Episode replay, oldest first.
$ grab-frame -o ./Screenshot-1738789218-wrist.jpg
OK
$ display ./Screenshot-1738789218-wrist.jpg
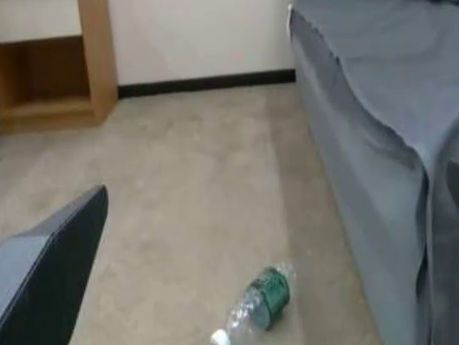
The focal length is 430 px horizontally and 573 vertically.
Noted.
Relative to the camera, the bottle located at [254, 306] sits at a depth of 71 centimetres.
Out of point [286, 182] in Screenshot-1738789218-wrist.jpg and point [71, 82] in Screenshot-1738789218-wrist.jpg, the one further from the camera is point [71, 82] in Screenshot-1738789218-wrist.jpg.
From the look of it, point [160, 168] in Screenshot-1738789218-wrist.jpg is 132 centimetres from the camera.
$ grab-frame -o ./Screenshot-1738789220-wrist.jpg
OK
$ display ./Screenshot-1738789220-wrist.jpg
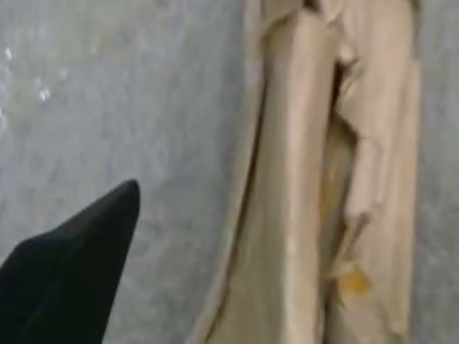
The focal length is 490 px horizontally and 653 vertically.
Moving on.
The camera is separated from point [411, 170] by 16 centimetres.
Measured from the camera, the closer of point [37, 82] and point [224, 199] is point [224, 199].
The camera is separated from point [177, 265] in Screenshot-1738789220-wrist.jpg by 18 centimetres.
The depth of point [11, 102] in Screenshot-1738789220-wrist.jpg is 22 centimetres.
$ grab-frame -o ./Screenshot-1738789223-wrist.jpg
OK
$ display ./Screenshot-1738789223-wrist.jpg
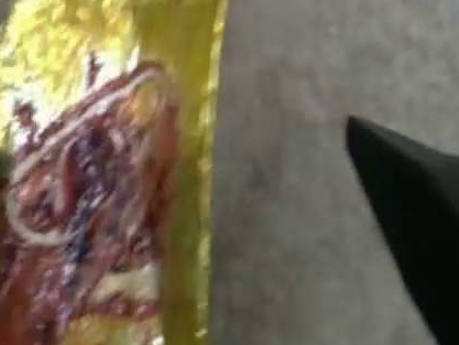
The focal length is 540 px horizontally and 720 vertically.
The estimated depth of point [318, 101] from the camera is 16 centimetres.
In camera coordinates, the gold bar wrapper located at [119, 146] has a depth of 12 centimetres.
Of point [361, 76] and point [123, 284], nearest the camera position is point [123, 284].
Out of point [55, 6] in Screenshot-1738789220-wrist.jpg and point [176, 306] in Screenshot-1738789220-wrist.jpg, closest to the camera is point [176, 306] in Screenshot-1738789220-wrist.jpg.
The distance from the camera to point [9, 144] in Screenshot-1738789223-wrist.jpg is 12 centimetres.
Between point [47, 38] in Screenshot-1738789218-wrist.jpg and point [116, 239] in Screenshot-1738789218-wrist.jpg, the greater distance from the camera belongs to point [47, 38] in Screenshot-1738789218-wrist.jpg.
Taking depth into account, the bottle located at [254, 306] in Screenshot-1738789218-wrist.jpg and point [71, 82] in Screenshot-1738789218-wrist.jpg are 148 centimetres apart.
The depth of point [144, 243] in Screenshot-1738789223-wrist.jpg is 12 centimetres.
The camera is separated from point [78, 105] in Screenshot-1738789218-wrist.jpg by 169 centimetres.
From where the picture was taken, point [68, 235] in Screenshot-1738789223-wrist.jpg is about 12 centimetres away.
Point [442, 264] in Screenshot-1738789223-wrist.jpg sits 11 centimetres from the camera.
